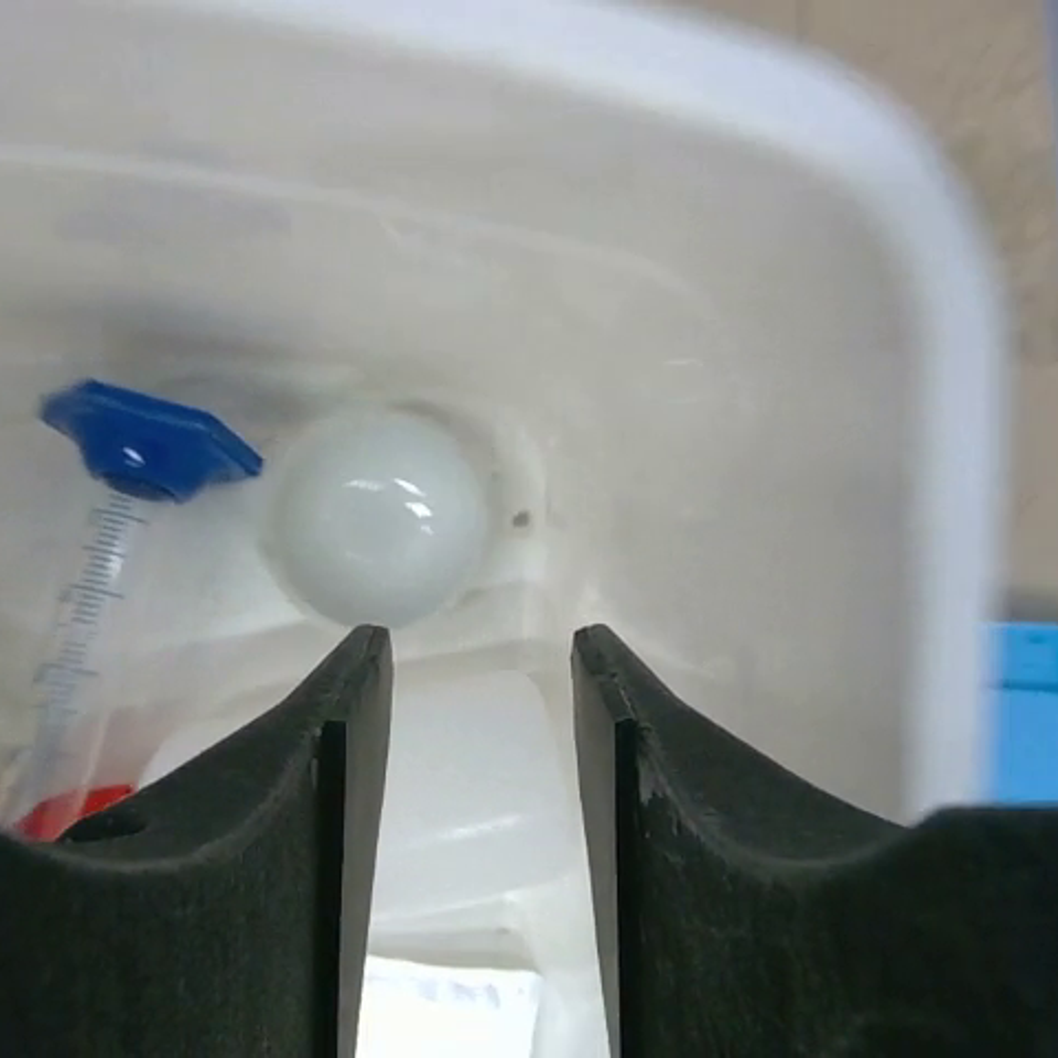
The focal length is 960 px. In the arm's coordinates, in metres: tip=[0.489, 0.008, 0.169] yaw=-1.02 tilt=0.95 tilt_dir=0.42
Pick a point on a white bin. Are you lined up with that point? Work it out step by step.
White bin: pixel (567, 219)
Going straight down, the gripper lands at: (402, 616)
Gap right in the picture ≈ 0.016 m
Gap up in the picture ≈ 0.070 m
Picture right, in the arm's axes = (cos(yaw), sin(yaw)) = (cos(-1.02), sin(-1.02)) = (0.523, -0.852)
Picture up, in the arm's axes = (-sin(yaw), cos(yaw)) = (0.852, 0.523)
Move = gap right × picture right + gap up × picture up = 0.016 × (0.523, -0.852) + 0.070 × (0.852, 0.523) = (0.068, 0.023) m
Goal = tip + move = (0.489, 0.008) + (0.068, 0.023) = (0.557, 0.031) m
Distance to move = √(0.068² + 0.023²) = 0.072 m
Lined up (within 0.02 m)? 0.072 ≥ 0.02, so no
